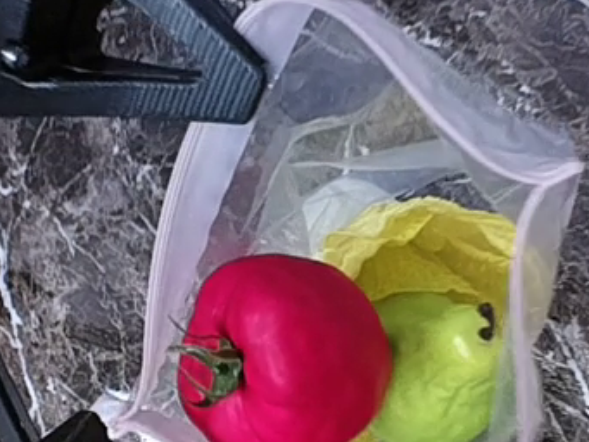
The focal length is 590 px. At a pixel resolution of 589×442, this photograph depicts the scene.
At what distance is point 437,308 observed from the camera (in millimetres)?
213

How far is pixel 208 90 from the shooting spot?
13.8 centimetres

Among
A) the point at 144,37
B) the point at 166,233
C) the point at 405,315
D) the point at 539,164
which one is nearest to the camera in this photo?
the point at 539,164

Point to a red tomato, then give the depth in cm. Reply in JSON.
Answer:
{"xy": [278, 356], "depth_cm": 17.8}

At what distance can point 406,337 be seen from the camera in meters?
0.213

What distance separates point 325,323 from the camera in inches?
7.21

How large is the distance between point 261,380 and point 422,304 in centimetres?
7.1

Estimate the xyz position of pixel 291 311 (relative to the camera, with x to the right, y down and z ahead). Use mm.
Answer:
(-1, 28, 181)

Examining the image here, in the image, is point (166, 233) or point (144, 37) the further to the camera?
point (144, 37)

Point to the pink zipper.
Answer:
(444, 123)

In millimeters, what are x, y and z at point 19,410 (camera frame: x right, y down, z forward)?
(-233, 162, 450)

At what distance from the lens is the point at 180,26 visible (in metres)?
0.130

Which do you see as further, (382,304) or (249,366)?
(382,304)

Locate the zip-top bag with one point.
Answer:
[327,121]

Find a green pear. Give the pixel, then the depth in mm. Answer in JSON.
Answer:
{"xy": [439, 372], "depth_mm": 207}

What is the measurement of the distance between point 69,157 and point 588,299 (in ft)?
1.531

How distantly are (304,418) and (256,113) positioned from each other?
0.097m

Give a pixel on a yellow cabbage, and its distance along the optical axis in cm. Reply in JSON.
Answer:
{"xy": [422, 242], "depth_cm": 25.6}

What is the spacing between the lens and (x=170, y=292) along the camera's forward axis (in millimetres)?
180

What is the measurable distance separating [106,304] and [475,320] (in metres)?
0.347

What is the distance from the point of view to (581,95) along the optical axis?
0.443 m

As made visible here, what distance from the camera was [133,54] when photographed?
576mm
